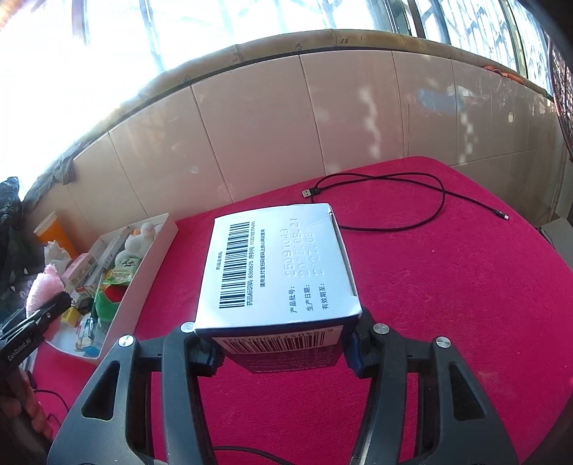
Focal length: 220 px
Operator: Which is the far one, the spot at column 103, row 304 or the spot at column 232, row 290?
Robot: I'd go with the spot at column 103, row 304.
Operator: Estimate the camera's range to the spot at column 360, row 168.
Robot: 416 millimetres or so.
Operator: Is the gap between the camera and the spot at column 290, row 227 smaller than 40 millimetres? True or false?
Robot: false
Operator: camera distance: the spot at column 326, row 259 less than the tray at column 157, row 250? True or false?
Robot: true
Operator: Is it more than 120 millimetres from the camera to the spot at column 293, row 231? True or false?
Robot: false
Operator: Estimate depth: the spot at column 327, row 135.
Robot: Roughly 386 millimetres from the viewpoint.
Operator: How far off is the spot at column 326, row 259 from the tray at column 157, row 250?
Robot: Estimated: 334 millimetres.
